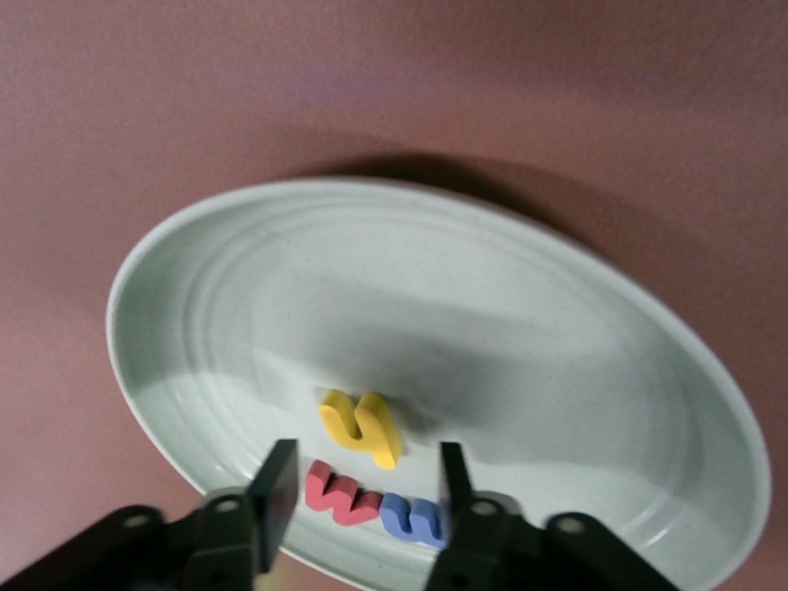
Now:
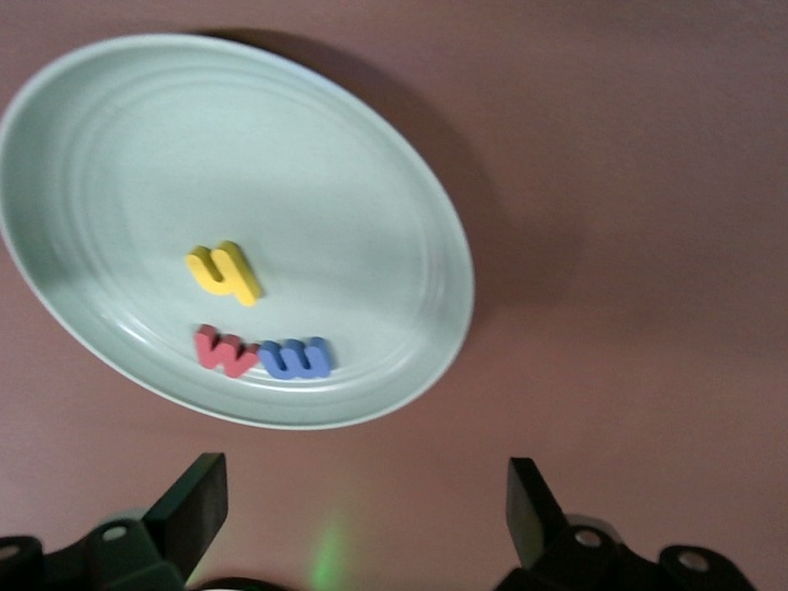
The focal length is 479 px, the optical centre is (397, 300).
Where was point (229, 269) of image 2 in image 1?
[373, 430]
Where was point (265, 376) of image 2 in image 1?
[382, 532]
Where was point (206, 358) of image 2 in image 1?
[314, 500]
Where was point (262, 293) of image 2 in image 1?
[404, 452]
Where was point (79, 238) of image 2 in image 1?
[194, 355]
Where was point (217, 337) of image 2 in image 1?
[331, 478]
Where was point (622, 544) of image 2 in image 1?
on the gripper
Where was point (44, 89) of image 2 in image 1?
[191, 220]
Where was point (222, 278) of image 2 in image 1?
[360, 436]
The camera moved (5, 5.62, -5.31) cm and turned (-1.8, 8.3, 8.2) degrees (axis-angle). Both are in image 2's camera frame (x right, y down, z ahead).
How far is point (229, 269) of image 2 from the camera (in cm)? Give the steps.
In image 1: (373, 430)
Lens distortion: small
Corrected for the turn = (373, 430) rotated by (1.8, -8.3, -8.2) degrees = (321, 423)
Disparity in y = 423 − 269 = 154 px
Pixels from centre = 423 − 300 = 123 px
Depth = (focal length × move down − pixels from centre × move ahead) / disparity = (479 × 5.62 − 123 × (-5.31)) / 154 = (2691.98 − (-653.13)) / 154 = 3345.11 / 154 = 21.7 cm
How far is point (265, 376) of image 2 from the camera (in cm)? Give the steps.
In image 1: (382, 532)
Lens distortion: small
Corrected for the turn = (382, 532) rotated by (1.8, -8.3, -8.2) degrees = (345, 521)
Disparity in y = 521 − 376 = 145 px
Pixels from centre = 521 − 300 = 221 px
Depth = (focal length × move down − pixels from centre × move ahead) / disparity = (479 × 5.62 − 221 × (-5.31)) / 145 = (2691.98 − (-1173.51)) / 145 = 3865.49 / 145 = 26.7 cm
